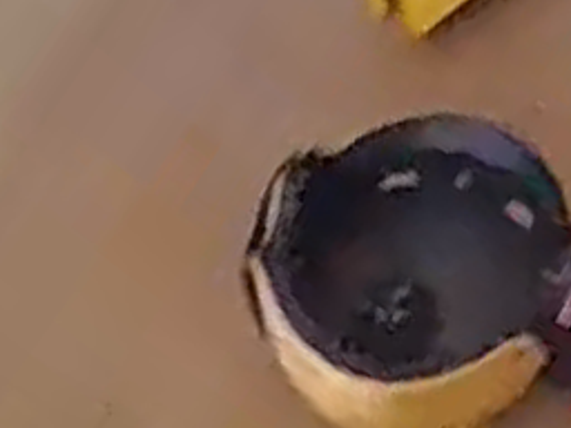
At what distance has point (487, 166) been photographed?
112.5cm

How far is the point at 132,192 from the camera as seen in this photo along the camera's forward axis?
1145 mm

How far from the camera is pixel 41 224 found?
1125mm

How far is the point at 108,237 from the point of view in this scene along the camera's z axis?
3.737 ft

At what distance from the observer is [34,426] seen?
1128 mm

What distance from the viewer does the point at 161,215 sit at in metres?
1.163

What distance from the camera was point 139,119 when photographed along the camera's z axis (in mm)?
1172

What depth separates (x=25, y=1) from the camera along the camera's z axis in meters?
1.333
